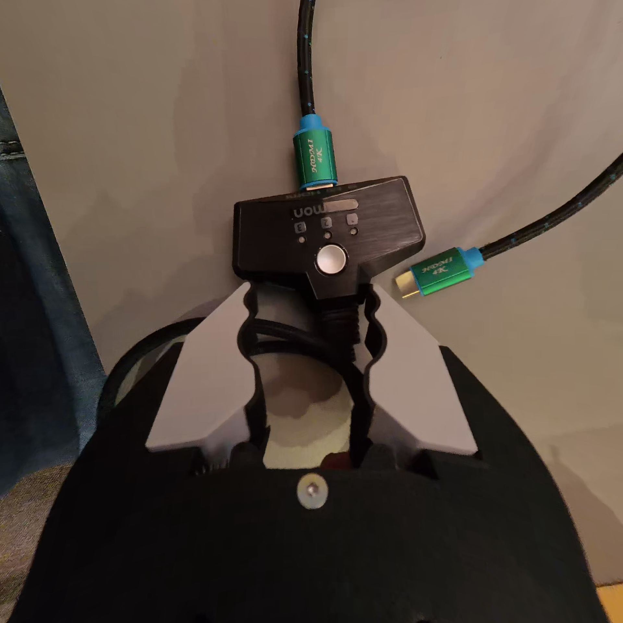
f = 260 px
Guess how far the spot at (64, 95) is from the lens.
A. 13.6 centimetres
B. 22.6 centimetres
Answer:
A
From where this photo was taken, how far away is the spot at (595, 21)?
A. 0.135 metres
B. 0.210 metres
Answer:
A
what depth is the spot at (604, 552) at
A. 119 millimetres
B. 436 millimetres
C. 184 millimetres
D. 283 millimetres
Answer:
C
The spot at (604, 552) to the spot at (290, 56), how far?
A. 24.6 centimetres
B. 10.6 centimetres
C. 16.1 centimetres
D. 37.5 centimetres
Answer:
D
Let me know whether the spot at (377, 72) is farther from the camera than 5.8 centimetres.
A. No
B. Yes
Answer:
B
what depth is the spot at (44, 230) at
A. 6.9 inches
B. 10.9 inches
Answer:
A
